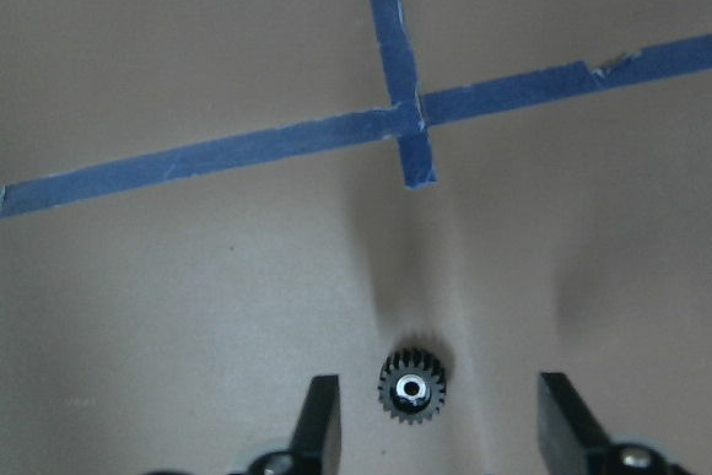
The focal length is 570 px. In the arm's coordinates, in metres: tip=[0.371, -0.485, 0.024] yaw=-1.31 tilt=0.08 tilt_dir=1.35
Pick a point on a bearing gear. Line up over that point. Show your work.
Bearing gear: pixel (410, 389)
Going straight down, the gripper lands at: (437, 376)
Error right in the picture ≈ -0.009 m
Error up in the picture ≈ -0.006 m
Picture right, in the arm's axes = (cos(yaw), sin(yaw)) = (cos(-1.31), sin(-1.31)) = (0.258, -0.966)
Picture up, in the arm's axes = (-sin(yaw), cos(yaw)) = (0.966, 0.258)
Move = error right · picture right + error up · picture up = -0.009 · (0.258, -0.966) + (-0.006) · (0.966, 0.258) = (-0.008, 0.007) m
Goal = tip + move = (0.371, -0.485) + (-0.008, 0.007) = (0.363, -0.478) m
Length of the move = √((-0.008)² + 0.007²) = 0.011 m
Lined up already (within 0.02 m)? 0.011 < 0.02, so yes
